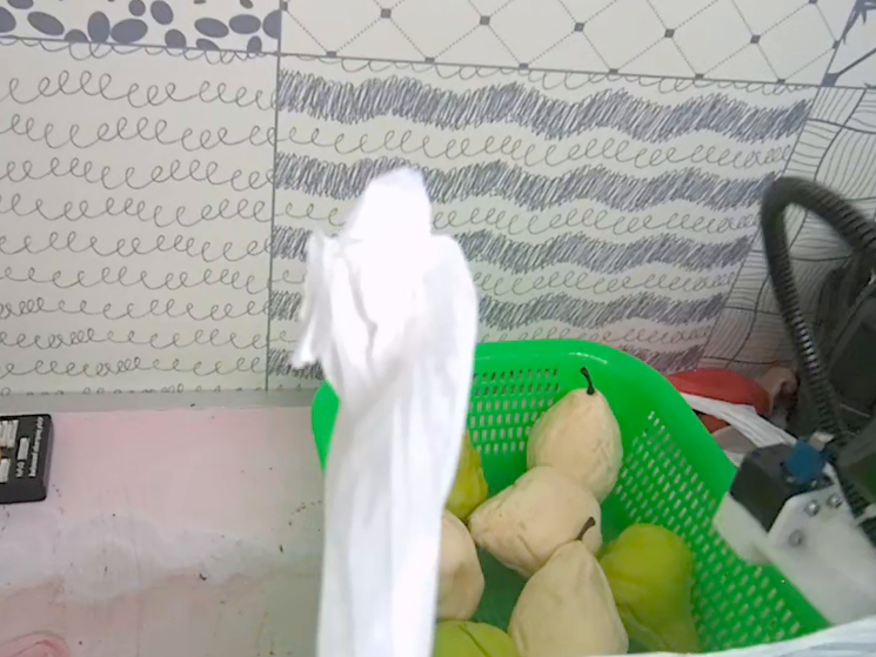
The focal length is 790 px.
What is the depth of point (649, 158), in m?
0.61
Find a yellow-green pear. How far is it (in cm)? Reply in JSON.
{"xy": [562, 615], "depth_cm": 45.4}
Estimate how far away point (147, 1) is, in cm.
49.3
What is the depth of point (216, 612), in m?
0.51
